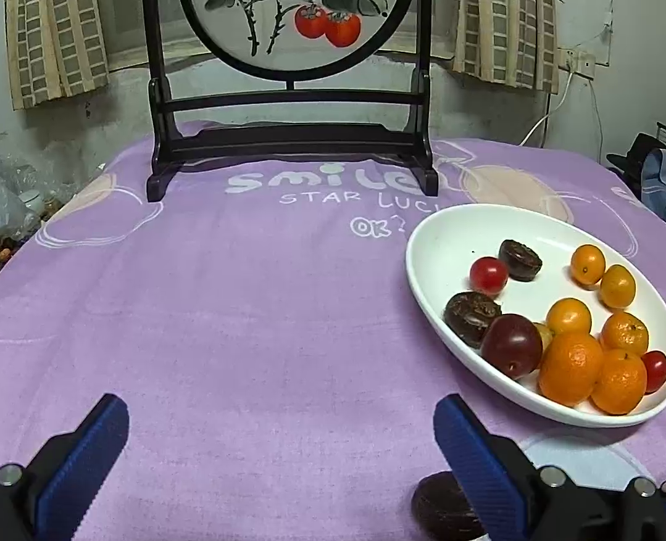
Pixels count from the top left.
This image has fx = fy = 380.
Q: What's the camera's distance to the spot at pixel (26,284), in mm?
A: about 257 millimetres
Q: How far back is the spot at pixel (445,126) relative to the spot at pixel (547,267), as seen by the camera, in mm?
A: about 768 millimetres
Q: Is the spot at pixel (2,400) more than 90 millimetres from where the picture was taken? Answer yes or no.
A: yes
Q: quick q: the spot at pixel (144,500) farther from cam than the spot at pixel (470,312)? Answer yes or no.
A: no
Q: Quick one: depth of the spot at pixel (495,335), in mm?
A: about 197 millimetres
